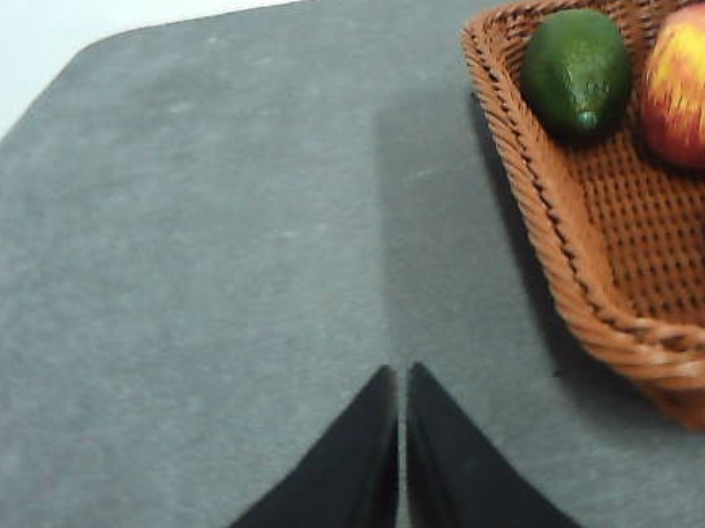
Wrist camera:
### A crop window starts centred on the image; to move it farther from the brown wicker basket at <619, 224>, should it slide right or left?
left

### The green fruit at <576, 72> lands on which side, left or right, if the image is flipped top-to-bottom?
right

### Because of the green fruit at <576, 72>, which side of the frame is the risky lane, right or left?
right

